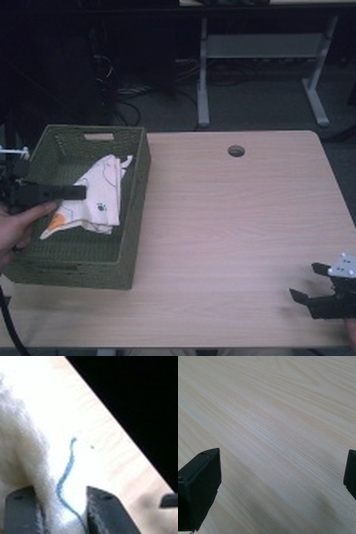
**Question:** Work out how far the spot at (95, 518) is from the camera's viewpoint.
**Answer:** ~87 mm

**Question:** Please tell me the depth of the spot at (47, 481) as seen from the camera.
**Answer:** ~91 mm

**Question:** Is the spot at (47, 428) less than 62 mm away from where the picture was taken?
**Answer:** No

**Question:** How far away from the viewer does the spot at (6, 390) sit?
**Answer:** ~103 mm

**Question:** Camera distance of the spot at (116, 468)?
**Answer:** ~609 mm

